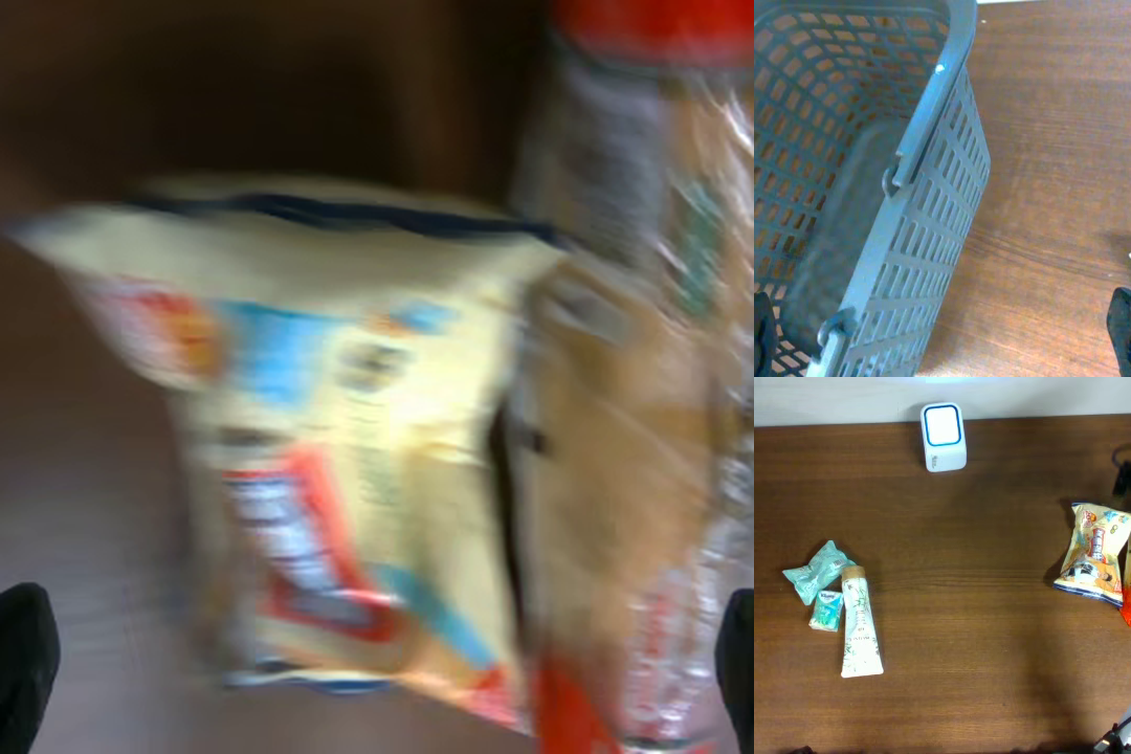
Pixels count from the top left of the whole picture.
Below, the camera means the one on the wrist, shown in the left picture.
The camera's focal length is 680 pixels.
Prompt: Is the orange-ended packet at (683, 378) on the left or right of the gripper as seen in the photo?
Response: right

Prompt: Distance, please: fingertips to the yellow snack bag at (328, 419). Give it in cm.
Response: 7.2cm

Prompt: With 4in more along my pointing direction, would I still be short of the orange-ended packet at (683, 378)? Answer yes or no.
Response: no

